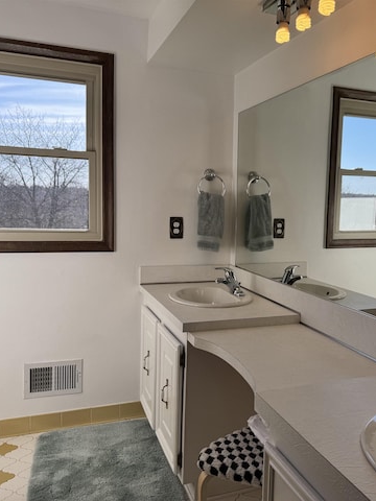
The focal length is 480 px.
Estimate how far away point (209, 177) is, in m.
2.932
